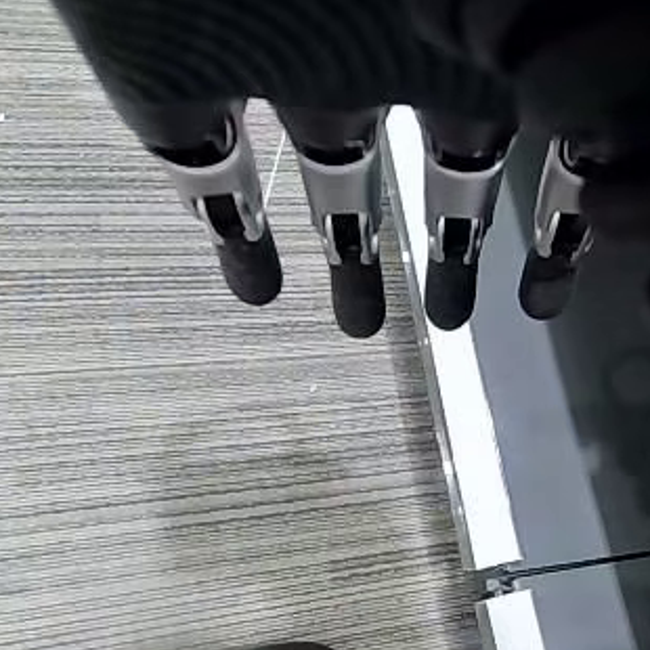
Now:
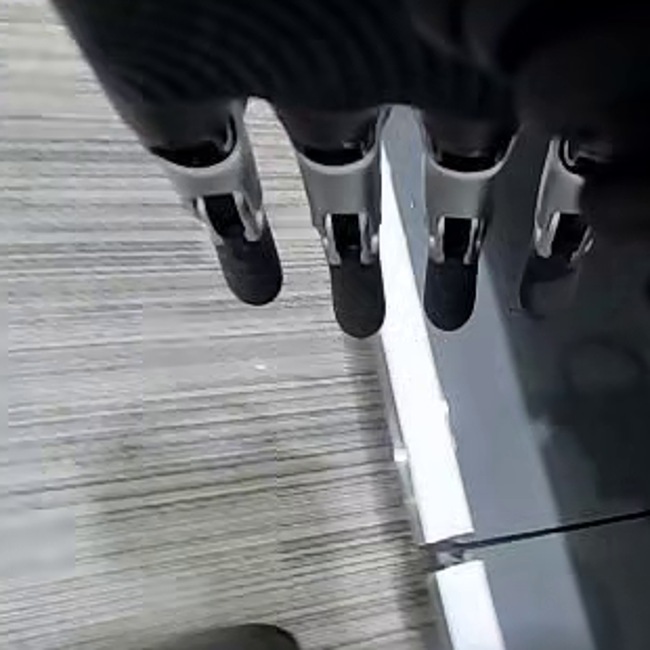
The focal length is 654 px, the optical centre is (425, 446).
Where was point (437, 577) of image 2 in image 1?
[486, 605]
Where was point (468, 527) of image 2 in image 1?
[517, 554]
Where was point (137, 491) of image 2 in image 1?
[193, 508]
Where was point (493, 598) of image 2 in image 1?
[542, 629]
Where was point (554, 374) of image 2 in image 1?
[606, 402]
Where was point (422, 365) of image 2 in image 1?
[474, 393]
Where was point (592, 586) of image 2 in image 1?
[643, 618]
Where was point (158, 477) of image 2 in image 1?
[213, 494]
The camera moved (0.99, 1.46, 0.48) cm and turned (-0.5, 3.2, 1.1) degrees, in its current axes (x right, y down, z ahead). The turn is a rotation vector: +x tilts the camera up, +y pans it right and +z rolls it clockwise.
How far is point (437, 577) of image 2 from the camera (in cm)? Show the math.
Same point in image 1: (486, 605)
Lens distortion: small
Without the rotation = (486, 605) rotated by (0.5, -3.2, -1.1) degrees = (452, 598)
Shift in y = 598 − 577 = 21 px
Pixels from centre = 598 − 446 = 152 px
Depth = (focal length × move down − pixels from centre × move ahead) / shift = (654 × 1.46 − 152 × 0.48) / 21 = (954.84 − 72.96) / 21 = 881.88 / 21 = 42.0 cm
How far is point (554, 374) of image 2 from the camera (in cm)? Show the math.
Same point in image 1: (606, 402)
Lens distortion: small
Without the rotation = (606, 402) rotated by (0.5, -3.2, -1.1) degrees = (566, 394)
Shift in y = 394 − 374 = 20 px
Pixels from centre = 394 − 446 = -52 px
Depth = (focal length × move down − pixels from centre × move ahead) / shift = (654 × 1.46 − (-52) × 0.48) / 20 = (954.84 − (-24.96)) / 20 = 979.8 / 20 = 49.0 cm
